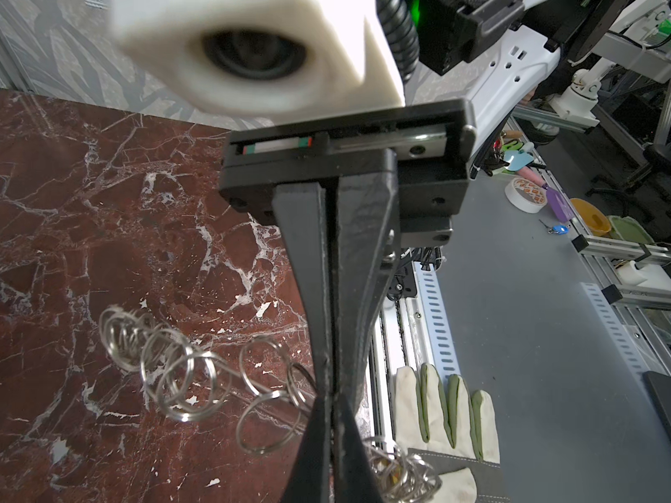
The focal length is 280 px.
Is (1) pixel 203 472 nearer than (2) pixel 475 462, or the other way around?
(1) pixel 203 472

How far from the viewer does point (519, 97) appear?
0.337m

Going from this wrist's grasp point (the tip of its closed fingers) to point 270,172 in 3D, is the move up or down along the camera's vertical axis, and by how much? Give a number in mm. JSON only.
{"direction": "up", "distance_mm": 79}

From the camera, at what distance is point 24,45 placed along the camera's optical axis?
1.781 feet

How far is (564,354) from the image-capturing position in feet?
1.587

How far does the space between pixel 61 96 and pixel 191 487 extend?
0.788m

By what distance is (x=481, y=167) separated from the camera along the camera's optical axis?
75.0 centimetres

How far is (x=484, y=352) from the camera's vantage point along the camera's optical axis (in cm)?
45.2

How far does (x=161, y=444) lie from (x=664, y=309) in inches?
36.98

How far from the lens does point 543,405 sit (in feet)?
1.390

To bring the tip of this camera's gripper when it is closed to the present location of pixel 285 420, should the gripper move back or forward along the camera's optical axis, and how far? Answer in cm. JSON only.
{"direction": "forward", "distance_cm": 24.9}

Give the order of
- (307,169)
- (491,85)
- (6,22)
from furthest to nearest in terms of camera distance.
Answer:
(6,22), (491,85), (307,169)

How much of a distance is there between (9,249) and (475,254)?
29.69 inches

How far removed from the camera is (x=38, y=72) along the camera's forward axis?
579 millimetres

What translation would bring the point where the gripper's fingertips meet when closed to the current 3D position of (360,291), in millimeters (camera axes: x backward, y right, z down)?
(-3, 10, -38)

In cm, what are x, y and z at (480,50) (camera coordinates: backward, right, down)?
(-16.9, 8.7, -11.2)

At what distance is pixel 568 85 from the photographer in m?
1.059

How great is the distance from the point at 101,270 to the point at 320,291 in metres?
0.439

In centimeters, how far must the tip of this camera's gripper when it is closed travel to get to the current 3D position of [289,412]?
29.3

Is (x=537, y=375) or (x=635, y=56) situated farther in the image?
(x=635, y=56)

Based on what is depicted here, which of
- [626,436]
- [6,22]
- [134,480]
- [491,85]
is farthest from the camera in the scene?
[6,22]

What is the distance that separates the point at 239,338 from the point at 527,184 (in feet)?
2.495

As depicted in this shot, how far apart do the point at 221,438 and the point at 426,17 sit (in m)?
0.403

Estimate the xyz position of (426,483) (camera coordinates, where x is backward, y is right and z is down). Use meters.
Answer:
(-0.328, 0.105, 0.251)

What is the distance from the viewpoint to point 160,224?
1.496 ft

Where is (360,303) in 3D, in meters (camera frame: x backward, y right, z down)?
(-0.097, 0.008, 0.017)

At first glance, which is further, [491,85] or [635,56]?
[635,56]
